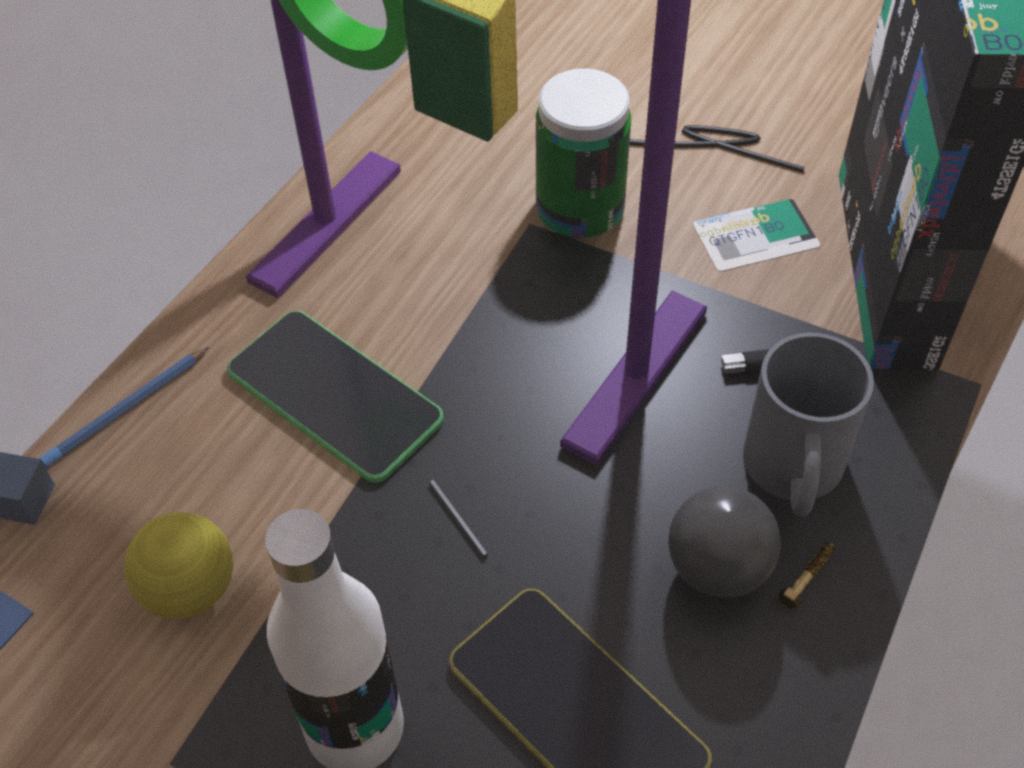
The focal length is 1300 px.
Along the camera's viewing axis, pixel (225, 387) is ninety-four centimetres out.
In camera coordinates, pixel (155, 78) has a depth of two hundred fifty-two centimetres.
From the lens, pixel (1, 477) is about eighty-six centimetres away.
From the lens, pixel (687, 23) is about sixty-eight centimetres away.
The range from the camera to the jar at pixel (582, 152) is ninety-four centimetres.
The estimated distance from the pencil at pixel (120, 408) to pixel (225, 387) is seven centimetres.
